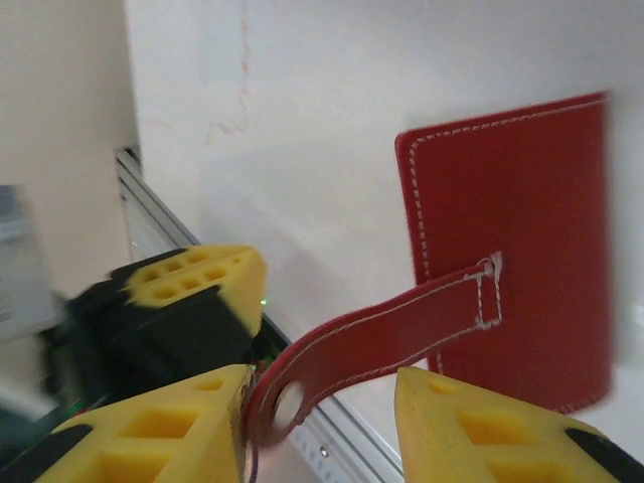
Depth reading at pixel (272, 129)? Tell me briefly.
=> Looks like 263 mm.
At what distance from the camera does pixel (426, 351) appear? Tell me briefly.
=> It's about 127 mm away.
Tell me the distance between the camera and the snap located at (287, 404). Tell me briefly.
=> 95 mm.
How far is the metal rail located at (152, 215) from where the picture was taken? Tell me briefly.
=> 499 mm from the camera.
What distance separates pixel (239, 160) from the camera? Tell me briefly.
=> Pixel (239, 160) sits about 304 mm away.
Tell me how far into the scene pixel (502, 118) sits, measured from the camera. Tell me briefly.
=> About 124 mm.
